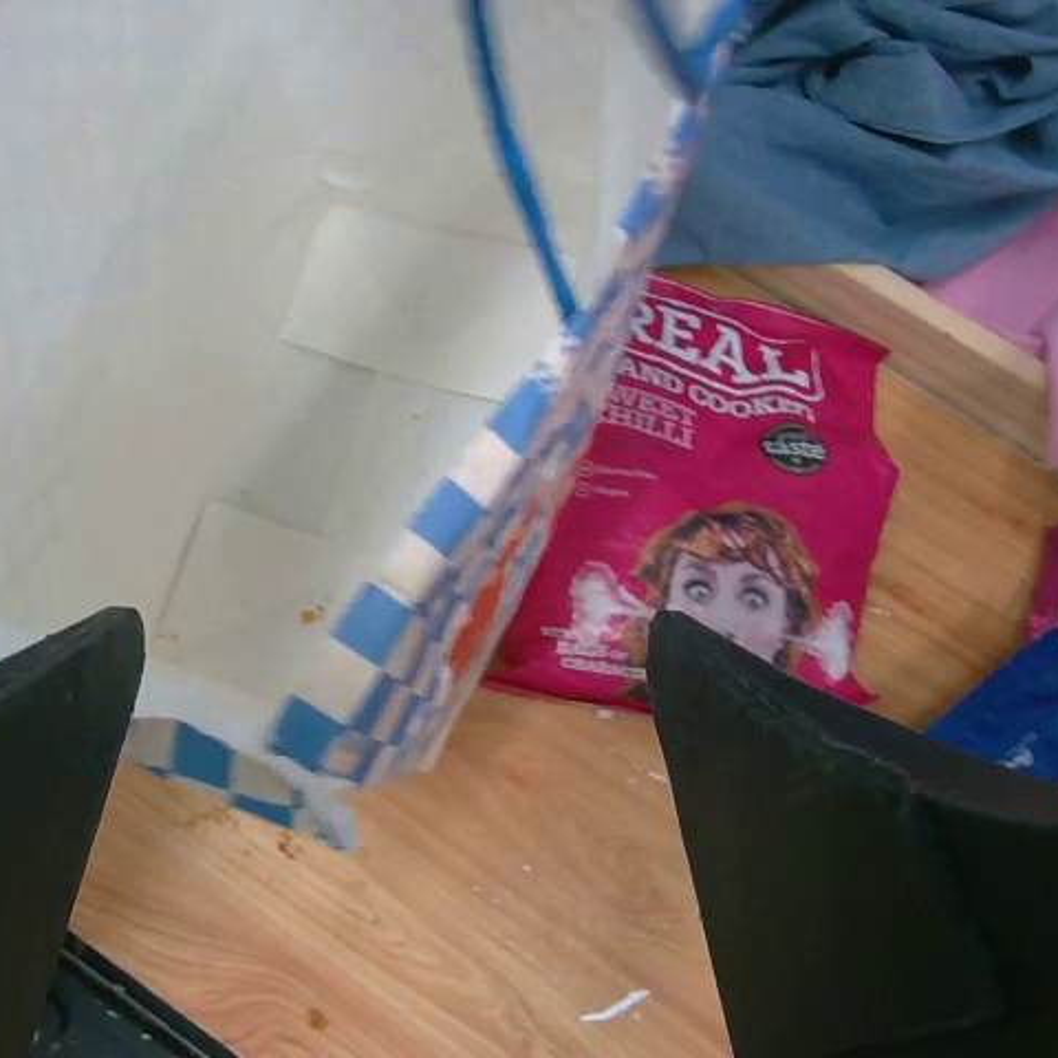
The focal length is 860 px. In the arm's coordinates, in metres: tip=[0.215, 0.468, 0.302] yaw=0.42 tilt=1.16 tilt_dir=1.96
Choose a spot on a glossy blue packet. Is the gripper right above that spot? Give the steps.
Glossy blue packet: at (1043, 717)
Spot straight below the gripper: (380, 729)
Gap right in the image ≈ 0.309 m
Gap up in the image ≈ 0.002 m
Image right, in the arm's axes = (cos(yaw), sin(yaw)) = (cos(0.42), sin(0.42)) = (0.913, 0.408)
Image up, in the arm's axes = (-sin(yaw), cos(yaw)) = (-0.408, 0.913)
Move = gap right × image right + gap up × image up = 0.309 × (0.913, 0.408) + 0.002 × (-0.408, 0.913) = (0.281, 0.128) m
Target = tip + move = (0.215, 0.468) + (0.281, 0.128) = (0.496, 0.596) m
Length of the move = √(0.281² + 0.128²) = 0.309 m
Lined up (within 0.02 m)? 0.309 ≥ 0.02, so no
